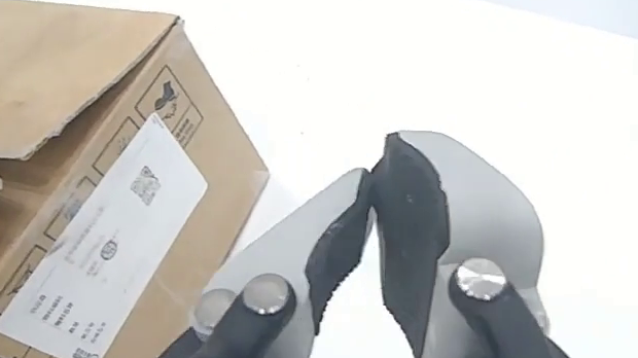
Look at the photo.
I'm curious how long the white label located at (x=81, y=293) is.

0.128 m

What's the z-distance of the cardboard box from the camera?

0.229 m

